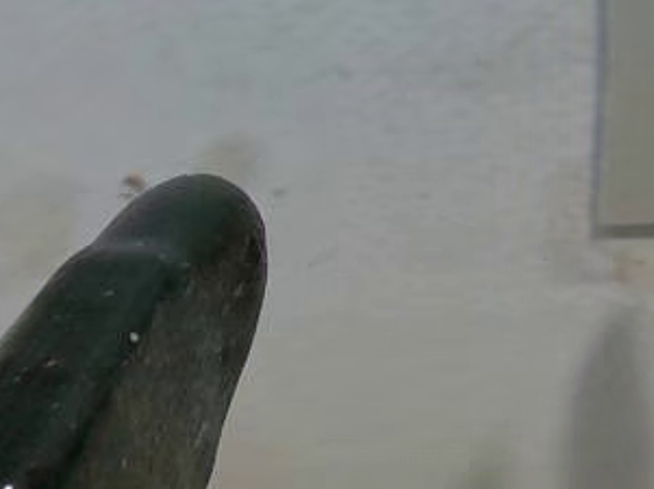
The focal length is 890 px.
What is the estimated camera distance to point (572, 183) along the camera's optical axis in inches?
12.83

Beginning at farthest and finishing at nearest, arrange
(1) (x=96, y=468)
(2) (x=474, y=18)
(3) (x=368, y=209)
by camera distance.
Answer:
1. (3) (x=368, y=209)
2. (2) (x=474, y=18)
3. (1) (x=96, y=468)

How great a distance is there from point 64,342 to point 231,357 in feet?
0.10

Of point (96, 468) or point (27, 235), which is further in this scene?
point (27, 235)

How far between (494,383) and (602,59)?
0.14 m

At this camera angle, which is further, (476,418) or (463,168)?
(476,418)

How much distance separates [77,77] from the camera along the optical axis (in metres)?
0.34

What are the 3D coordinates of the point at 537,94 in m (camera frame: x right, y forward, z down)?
(0.078, 0.315, -0.055)

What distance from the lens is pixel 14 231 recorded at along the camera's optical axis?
1.223ft

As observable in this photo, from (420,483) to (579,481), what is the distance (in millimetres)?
69

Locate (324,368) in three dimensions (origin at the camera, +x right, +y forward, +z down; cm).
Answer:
(0.0, 37.5, 5.1)

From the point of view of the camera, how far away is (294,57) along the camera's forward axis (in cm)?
32.5

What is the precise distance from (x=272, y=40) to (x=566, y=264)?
5.57 inches

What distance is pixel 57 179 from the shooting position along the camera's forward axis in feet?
1.18

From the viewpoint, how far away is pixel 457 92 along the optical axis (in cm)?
32.0

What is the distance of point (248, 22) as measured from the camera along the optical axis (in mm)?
322

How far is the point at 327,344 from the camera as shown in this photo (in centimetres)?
37.1

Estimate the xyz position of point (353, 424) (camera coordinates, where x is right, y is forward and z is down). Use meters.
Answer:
(0.012, 0.385, 0.076)

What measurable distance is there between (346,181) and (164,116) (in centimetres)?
7.3

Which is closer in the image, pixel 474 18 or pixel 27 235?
pixel 474 18

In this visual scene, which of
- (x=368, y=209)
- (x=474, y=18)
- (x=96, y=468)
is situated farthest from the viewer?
(x=368, y=209)

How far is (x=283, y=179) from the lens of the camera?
345mm

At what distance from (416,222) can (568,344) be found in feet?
0.27
